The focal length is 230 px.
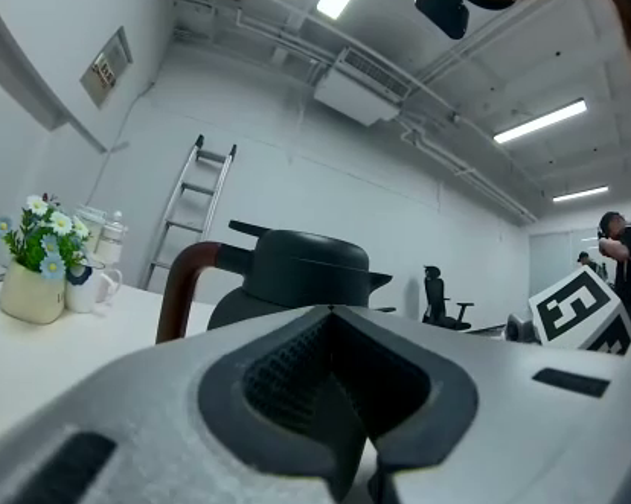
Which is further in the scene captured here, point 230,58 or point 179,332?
point 230,58

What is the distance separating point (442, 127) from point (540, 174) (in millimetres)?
2917

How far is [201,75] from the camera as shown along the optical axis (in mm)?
1951

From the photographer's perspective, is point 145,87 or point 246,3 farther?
point 145,87

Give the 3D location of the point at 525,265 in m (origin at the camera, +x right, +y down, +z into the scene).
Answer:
(5.490, 0.667, 4.891)

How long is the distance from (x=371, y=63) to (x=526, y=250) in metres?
6.438

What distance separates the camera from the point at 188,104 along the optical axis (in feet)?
6.332

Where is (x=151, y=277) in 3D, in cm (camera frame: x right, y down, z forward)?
(-142.2, 28.4, 183.9)

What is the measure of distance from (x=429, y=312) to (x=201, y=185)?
126.43 inches

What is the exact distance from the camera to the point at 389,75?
1926 mm

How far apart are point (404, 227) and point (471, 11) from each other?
106.94 inches

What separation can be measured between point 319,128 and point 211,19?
1785 millimetres

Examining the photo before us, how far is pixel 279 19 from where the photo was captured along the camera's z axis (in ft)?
5.298

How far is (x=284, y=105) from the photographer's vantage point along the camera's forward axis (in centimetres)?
236.2

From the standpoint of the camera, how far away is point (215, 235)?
211.1 cm

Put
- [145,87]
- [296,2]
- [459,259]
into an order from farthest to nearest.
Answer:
[459,259], [145,87], [296,2]

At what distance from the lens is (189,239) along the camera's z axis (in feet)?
6.571

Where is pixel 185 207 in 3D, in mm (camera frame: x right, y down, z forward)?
(-1226, -369, 1990)

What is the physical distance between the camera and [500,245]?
4.278 m

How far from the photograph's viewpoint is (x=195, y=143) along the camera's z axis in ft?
6.324

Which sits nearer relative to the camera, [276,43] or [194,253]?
[194,253]

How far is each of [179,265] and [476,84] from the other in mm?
3584

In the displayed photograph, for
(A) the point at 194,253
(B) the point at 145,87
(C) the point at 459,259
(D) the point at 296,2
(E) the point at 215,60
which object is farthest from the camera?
(C) the point at 459,259
